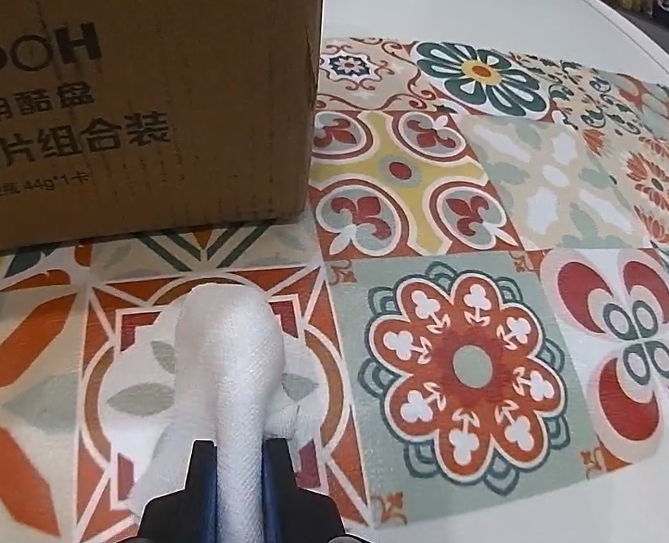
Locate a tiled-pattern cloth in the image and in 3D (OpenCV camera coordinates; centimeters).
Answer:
[471, 367], at (5.0, 3.3, 17.2)

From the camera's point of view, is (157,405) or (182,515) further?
(157,405)

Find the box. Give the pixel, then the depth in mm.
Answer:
(39, 96), 123 mm

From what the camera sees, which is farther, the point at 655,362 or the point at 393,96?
the point at 393,96

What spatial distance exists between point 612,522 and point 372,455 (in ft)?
0.318

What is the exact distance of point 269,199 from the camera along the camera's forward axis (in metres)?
0.185

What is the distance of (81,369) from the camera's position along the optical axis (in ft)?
0.496

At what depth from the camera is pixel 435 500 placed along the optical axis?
5.56 inches

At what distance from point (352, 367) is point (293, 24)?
110 mm

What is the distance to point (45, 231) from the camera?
170 millimetres

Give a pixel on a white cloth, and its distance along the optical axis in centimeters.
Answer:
(231, 367), 12.1 centimeters

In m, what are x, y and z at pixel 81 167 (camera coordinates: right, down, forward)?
(-0.084, -0.038, 0.150)

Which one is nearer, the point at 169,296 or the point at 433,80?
the point at 169,296

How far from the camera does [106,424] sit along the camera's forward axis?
0.141 metres

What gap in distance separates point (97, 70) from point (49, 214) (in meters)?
0.067

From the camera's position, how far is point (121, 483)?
5.14 inches

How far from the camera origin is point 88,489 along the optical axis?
127mm

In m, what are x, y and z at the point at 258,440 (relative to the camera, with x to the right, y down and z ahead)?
(-0.017, 0.040, 0.112)

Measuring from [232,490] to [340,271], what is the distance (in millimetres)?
103

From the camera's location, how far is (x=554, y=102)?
0.303 m
